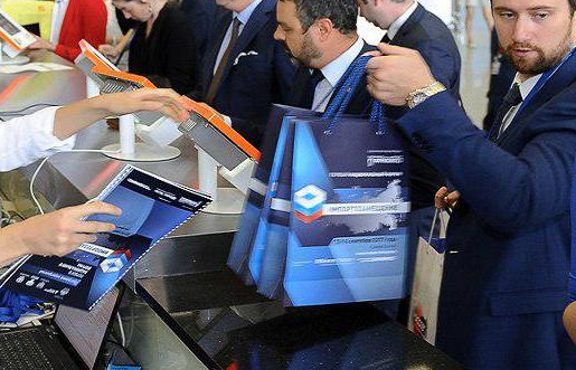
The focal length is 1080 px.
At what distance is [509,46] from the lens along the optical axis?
91.3 inches

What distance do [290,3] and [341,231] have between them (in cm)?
125

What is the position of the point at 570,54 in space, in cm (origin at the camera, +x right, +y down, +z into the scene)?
(59, -28, 229)

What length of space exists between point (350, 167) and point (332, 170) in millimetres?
38

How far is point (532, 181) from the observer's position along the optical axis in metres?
2.09

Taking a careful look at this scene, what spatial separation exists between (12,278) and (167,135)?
1.49 m

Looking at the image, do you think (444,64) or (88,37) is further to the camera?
(88,37)

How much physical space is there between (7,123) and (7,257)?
859 mm

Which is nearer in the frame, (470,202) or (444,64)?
(470,202)

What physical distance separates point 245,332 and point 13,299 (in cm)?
122

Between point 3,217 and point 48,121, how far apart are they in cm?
155

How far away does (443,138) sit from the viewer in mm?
2009

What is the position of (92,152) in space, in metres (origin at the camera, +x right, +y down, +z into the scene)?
(-0.59, -0.10, 3.20)

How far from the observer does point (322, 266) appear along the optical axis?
2029 millimetres

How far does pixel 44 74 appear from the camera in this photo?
16.7 ft

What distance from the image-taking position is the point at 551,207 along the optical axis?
213 centimetres

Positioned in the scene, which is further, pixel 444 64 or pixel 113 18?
pixel 113 18

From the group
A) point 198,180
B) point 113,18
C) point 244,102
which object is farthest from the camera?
point 113,18

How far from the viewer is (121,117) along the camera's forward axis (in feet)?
10.4

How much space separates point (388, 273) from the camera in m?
2.10

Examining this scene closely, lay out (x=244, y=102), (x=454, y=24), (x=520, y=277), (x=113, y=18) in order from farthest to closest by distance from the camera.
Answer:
1. (x=454, y=24)
2. (x=113, y=18)
3. (x=244, y=102)
4. (x=520, y=277)

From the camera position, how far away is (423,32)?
438cm

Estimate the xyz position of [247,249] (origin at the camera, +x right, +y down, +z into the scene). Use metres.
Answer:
(-0.08, 0.12, 2.10)
